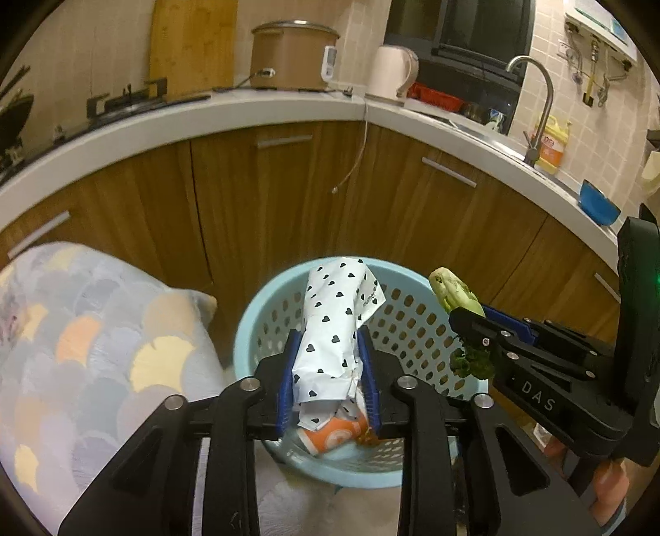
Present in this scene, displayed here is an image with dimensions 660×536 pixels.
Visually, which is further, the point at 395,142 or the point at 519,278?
the point at 395,142

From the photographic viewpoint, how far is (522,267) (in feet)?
1.541

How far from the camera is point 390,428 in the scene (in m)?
0.065

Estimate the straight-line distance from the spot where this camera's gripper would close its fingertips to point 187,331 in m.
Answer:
0.115

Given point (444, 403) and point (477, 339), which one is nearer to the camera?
point (444, 403)

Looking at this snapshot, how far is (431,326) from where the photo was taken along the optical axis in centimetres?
32.0

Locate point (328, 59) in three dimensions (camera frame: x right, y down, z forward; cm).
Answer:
(-0.6, -62.2, 54.3)

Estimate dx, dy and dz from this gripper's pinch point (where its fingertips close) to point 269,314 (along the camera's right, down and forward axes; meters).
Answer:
(-0.066, 0.010, 0.141)

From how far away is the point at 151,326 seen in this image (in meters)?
0.158

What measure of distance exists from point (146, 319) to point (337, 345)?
0.517 feet

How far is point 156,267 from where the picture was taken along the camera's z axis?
15.95 inches

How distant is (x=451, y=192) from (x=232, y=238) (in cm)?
50.9

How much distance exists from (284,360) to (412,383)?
0.162ft

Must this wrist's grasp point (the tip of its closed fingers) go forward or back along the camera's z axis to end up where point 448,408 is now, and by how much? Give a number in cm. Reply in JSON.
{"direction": "back", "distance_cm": 6.3}

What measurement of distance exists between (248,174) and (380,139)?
35.1cm

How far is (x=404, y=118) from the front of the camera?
500 mm

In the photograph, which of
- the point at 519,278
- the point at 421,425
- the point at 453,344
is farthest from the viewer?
the point at 519,278

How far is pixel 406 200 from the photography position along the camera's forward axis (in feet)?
2.036

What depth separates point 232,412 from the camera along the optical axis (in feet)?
0.205

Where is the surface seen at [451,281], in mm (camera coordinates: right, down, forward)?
(92, 6, 177)

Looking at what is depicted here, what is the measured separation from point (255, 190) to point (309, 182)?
0.160 meters

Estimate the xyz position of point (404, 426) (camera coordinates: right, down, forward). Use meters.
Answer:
(0.022, 0.046, 0.065)

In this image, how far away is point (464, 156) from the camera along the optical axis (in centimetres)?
45.4

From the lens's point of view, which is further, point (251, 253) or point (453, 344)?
point (251, 253)

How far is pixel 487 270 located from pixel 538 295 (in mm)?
155

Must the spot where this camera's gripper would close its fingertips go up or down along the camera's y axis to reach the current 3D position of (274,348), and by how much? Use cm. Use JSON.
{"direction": "down", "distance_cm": 6.0}

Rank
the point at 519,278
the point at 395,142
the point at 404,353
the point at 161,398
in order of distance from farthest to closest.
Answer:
1. the point at 395,142
2. the point at 519,278
3. the point at 404,353
4. the point at 161,398
